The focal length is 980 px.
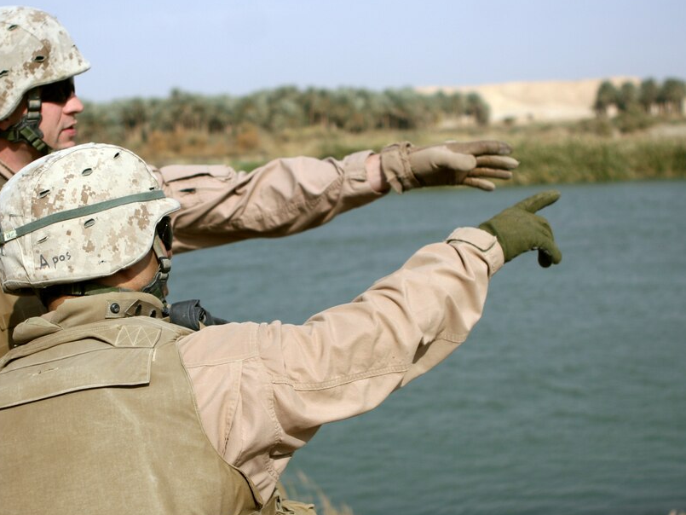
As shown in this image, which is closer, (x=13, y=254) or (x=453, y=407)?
(x=13, y=254)

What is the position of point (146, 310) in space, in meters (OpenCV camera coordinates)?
(-0.45, 0.12, 2.21)

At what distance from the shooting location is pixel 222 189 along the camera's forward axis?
3.49m

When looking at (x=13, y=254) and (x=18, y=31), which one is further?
(x=18, y=31)

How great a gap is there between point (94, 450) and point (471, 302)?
0.87 m

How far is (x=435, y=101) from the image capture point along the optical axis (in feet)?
255

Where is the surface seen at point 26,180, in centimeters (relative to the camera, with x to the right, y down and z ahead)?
(-73, -18, 223)

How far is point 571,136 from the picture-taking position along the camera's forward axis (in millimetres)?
36380

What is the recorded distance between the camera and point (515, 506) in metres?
8.43

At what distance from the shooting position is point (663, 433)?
10.0 m

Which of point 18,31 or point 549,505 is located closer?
point 18,31

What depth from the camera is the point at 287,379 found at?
6.46 ft

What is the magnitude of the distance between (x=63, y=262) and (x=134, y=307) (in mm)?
185

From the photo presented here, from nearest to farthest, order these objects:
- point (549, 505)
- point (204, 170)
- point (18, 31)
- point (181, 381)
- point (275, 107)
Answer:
point (181, 381) → point (18, 31) → point (204, 170) → point (549, 505) → point (275, 107)

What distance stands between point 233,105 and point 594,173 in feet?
91.6

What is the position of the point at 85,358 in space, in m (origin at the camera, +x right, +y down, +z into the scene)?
(-0.53, 0.21, 1.99)

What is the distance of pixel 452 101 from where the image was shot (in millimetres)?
79725

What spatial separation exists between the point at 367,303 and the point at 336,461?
25.3ft

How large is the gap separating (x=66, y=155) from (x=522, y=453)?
802cm

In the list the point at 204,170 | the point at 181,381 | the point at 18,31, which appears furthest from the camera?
the point at 204,170

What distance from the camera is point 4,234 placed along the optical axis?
7.34 ft

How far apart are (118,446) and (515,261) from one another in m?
16.9

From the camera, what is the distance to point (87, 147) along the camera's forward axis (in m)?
2.26
